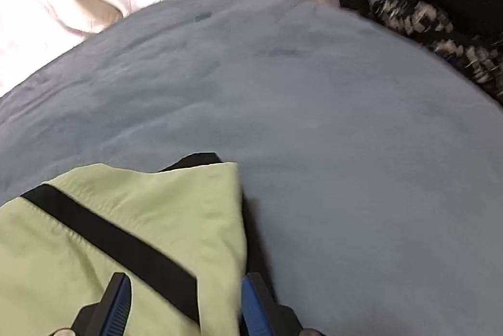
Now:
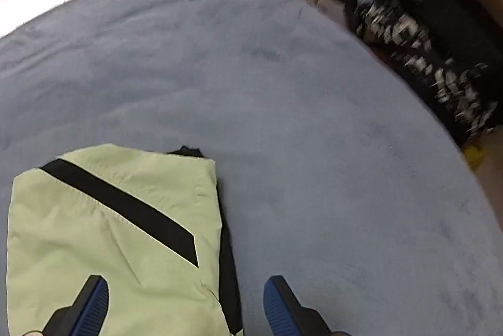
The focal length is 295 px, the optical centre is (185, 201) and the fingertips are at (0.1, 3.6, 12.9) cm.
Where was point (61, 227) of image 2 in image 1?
[39, 269]
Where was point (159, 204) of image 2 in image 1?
[156, 235]
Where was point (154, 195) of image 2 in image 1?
[152, 225]
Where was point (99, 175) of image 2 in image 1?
[85, 203]
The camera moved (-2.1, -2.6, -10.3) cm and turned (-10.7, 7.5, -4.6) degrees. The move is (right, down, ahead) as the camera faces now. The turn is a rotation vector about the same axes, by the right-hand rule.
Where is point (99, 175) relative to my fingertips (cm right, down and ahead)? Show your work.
Match in image 1: (85, 203)
Lens distortion: small
Without the rotation = (85, 203) rotated by (10.7, -7.5, 4.6) degrees = (40, 135)
Parallax in x = 40 - 99 = -59 px
Pixels from centre = 40 - 185 = -145 px
Depth = (focal length * move right - pixels from centre * move ahead) / parallax = (295 * (-2.1) - (-145) * (-10.3)) / (-59) = (-619.5 - 1493.5) / (-59) = -2113 / (-59) = 35.8 cm
Right of the camera: about -10.8 cm
Down from the camera: about -3.3 cm
Offset = (right, down, depth) - fingertips = (-10.8, -3.3, 35.8) - (0.1, 3.6, 12.9) = (-10.9, -6.9, 22.9) cm
Would closing now pinch that exact spot? no
